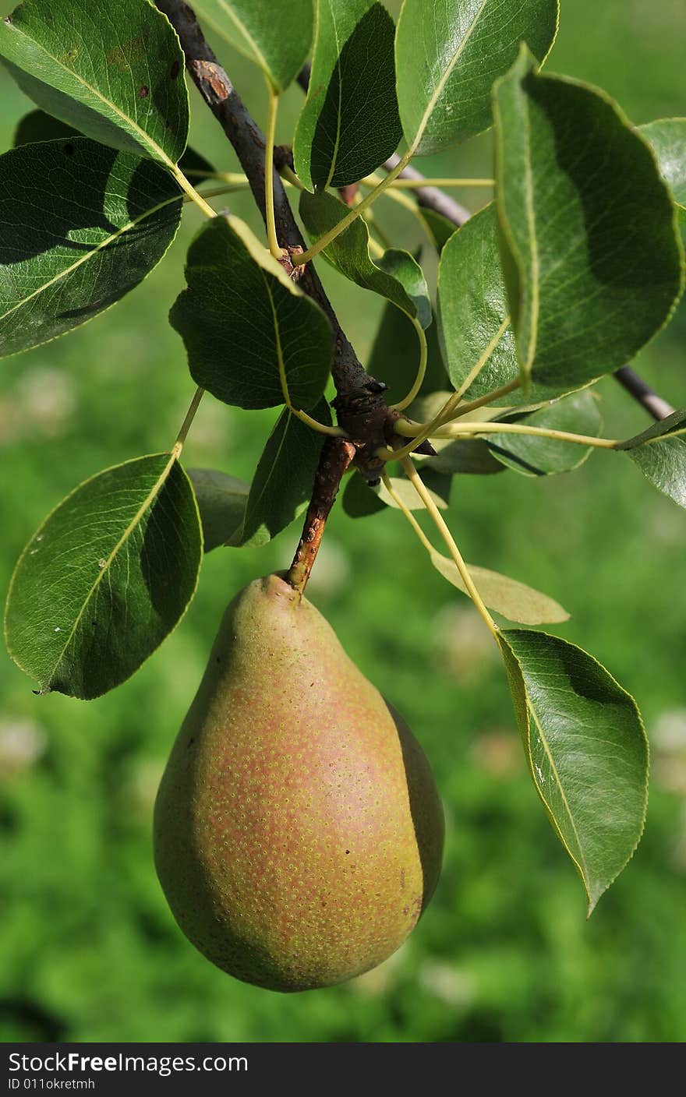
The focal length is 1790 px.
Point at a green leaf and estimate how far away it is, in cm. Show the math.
Pixel: (580, 228)
Endpoints: (524, 47), (602, 373)
Size in pixels = sqrt((602 - 524)^2 + (373 - 47)^2) = 335 px
Actual size: about 6.1 cm
Depth = focal length * actual size / size in pixels = 1790 * 6.1 / 335 = 32.6 cm
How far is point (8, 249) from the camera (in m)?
0.39
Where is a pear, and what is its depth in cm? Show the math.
Pixel: (293, 805)
Endpoints: (270, 575), (312, 986)
Size in pixels = sqrt((312 - 270)^2 + (986 - 575)^2) = 413 px
Actual size: about 9.7 cm
Depth = focal length * actual size / size in pixels = 1790 * 9.7 / 413 = 42.0 cm
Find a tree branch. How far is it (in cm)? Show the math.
Pixel: (459, 220)
Endpoints: (390, 157), (670, 414)
Size in pixels = sqrt((670 - 390)^2 + (414 - 157)^2) = 380 px
Actual size: about 10.1 cm
Depth = focal length * actual size / size in pixels = 1790 * 10.1 / 380 = 47.6 cm
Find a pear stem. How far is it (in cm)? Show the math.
Pixel: (320, 508)
Endpoints: (295, 589), (341, 438)
Size in pixels = sqrt((341 - 295)^2 + (589 - 438)^2) = 158 px
Actual size: about 3.6 cm
Depth = focal length * actual size / size in pixels = 1790 * 3.6 / 158 = 40.8 cm
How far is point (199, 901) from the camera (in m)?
0.42
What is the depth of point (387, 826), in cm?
41.7
